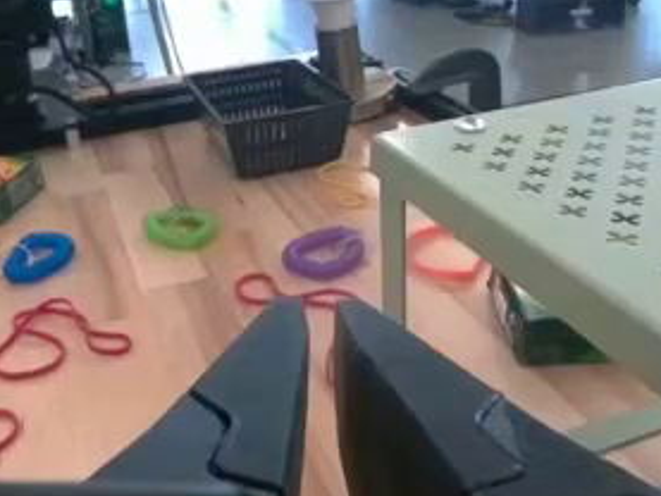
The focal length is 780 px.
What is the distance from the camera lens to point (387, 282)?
0.258 m

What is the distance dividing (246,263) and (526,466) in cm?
42.5

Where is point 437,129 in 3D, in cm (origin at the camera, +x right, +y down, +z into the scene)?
(3.3, -3.7, 24.2)

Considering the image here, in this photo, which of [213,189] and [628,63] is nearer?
[213,189]

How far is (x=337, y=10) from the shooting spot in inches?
27.09

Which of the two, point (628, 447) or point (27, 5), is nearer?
point (628, 447)

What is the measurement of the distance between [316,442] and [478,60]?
1.634 ft

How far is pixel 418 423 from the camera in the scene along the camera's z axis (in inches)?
2.94

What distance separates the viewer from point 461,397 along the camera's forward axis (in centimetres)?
7.8

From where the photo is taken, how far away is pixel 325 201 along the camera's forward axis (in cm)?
56.3

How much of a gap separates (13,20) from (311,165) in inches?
11.47

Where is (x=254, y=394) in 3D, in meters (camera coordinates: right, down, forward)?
(-0.008, 0.014, 0.075)

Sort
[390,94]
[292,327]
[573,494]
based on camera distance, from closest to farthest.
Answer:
1. [573,494]
2. [292,327]
3. [390,94]

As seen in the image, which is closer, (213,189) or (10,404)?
(10,404)

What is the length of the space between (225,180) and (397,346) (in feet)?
1.725

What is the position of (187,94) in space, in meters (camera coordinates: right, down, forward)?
(-0.149, -0.159, 0.783)

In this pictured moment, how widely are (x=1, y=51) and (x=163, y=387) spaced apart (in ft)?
1.379

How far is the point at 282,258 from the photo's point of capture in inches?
19.16

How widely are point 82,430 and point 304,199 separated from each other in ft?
0.870

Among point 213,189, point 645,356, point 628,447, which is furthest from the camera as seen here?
point 213,189

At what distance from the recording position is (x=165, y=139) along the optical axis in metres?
0.698

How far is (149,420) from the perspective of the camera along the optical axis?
35.8 cm

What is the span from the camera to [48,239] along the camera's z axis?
513 millimetres
